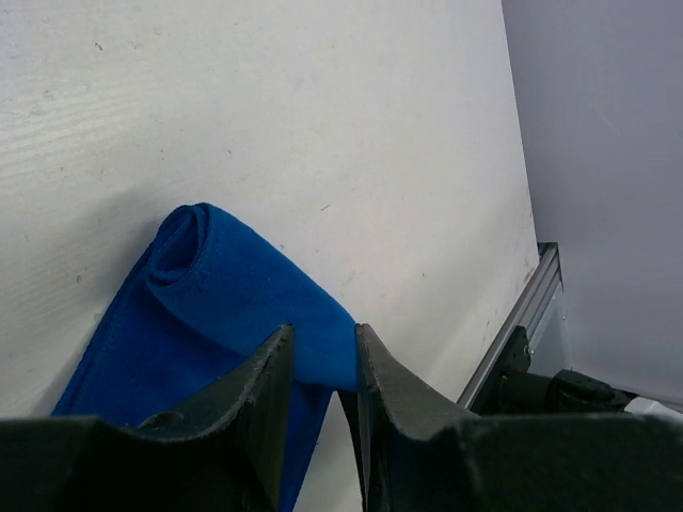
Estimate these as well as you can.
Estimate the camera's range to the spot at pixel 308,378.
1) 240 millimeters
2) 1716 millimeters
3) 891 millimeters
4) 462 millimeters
1)
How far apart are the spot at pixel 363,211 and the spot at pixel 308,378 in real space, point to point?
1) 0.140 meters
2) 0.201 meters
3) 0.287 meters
1)
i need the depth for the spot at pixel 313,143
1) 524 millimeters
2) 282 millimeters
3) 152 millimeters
2)
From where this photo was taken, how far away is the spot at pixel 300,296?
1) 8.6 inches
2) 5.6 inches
1)
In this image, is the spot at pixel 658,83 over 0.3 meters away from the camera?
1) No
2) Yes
2)
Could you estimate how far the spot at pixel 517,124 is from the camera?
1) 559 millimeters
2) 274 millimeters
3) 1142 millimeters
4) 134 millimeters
1)
